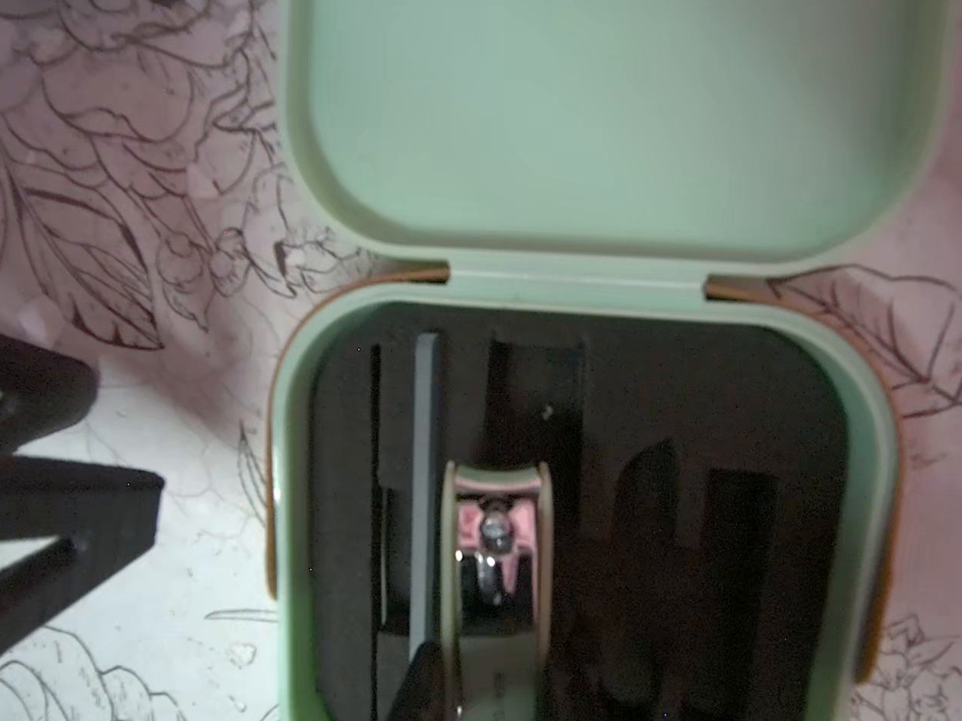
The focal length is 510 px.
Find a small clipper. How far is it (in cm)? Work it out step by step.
Position in the image: (497, 540)
Endpoints: (445, 655), (545, 655)
Size in the image = 545 − 445 = 100 px
True size ≈ 1.7 cm
Depth = focal length × true size / size in the image = 510 × 1.7 / 100 = 8.7 cm
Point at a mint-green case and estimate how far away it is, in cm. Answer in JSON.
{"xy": [603, 118], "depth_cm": 9.1}
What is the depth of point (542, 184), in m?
0.093
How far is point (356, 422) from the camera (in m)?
0.100
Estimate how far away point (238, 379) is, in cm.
11.7
